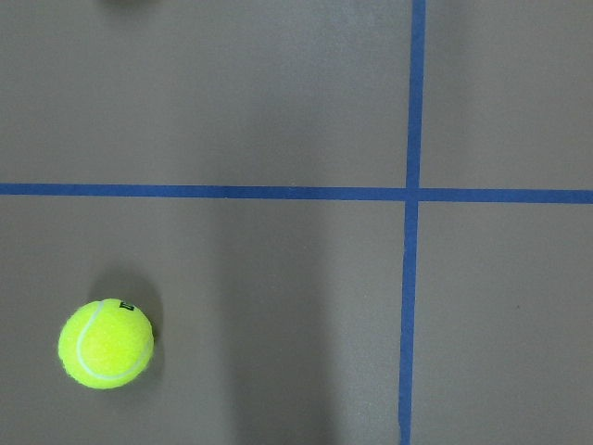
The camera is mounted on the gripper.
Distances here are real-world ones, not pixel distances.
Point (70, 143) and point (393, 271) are twenty-nine centimetres apart.
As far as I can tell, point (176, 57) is thirty-five centimetres from the camera.
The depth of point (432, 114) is thirty-three centimetres.
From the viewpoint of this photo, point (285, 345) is thirty-five centimetres away.
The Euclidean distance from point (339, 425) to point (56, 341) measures twenty-five centimetres.
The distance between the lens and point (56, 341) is thirty-eight centimetres.
